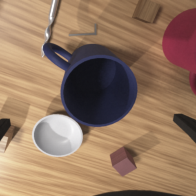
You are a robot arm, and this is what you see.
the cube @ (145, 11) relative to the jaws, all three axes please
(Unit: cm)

Right: 8.2 cm, up: 7.8 cm, forward: 15.1 cm.

